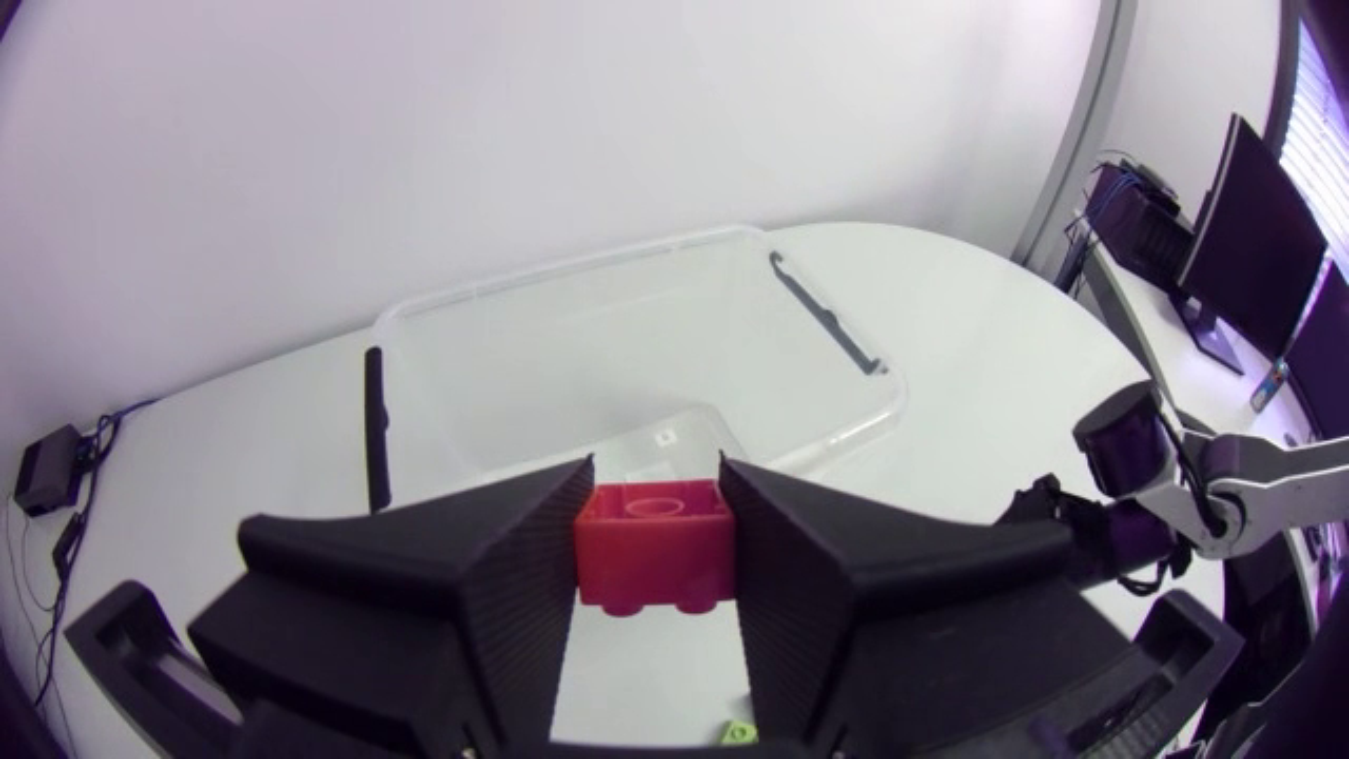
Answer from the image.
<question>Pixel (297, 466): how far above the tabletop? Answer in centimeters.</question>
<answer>Measured up from the tabletop, pixel (297, 466) is at 0.0 centimetres.</answer>
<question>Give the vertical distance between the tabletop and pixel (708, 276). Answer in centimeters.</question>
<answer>Relative to the tabletop, the height of pixel (708, 276) is 15.1 centimetres.</answer>
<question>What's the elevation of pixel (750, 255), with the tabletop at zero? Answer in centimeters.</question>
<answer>Measured up from the tabletop, pixel (750, 255) is at 16.2 centimetres.</answer>
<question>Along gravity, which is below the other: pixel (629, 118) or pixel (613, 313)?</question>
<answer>The one that's lower is pixel (613, 313).</answer>
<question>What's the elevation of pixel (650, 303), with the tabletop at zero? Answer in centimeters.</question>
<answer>Measured up from the tabletop, pixel (650, 303) is at 14.7 centimetres.</answer>
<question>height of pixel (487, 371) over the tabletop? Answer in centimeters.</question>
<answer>Measured up from the tabletop, pixel (487, 371) is at 12.5 centimetres.</answer>
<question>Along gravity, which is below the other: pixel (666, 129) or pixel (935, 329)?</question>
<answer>The one that's lower is pixel (935, 329).</answer>
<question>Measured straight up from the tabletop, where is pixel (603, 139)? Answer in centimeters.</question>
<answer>Pixel (603, 139) is 16.3 centimetres above the tabletop.</answer>
